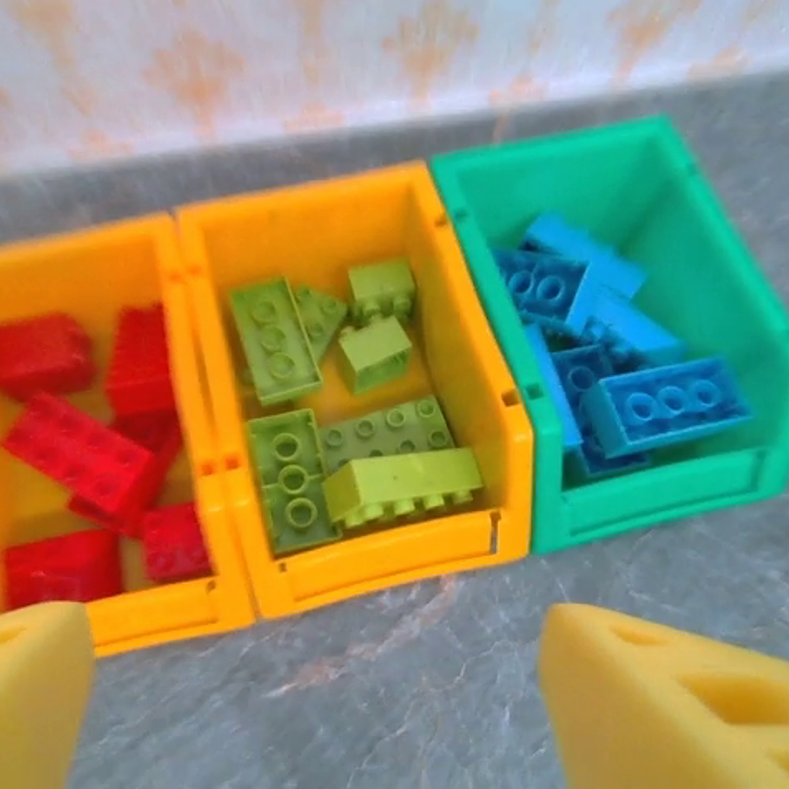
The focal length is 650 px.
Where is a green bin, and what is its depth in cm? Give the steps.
Pixel: (645, 500)
Edges: (587, 129), (691, 514)
Span in the image = √((691 - 587)² + (514 - 129)²) = 399 px
Physical span ≈ 18.5 cm
Distance from the camera = focal length × physical span / span in the image = 650 × 18.5 / 399 = 30.1 cm
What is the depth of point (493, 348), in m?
0.27
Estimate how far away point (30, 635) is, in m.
0.08
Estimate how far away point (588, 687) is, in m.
0.08
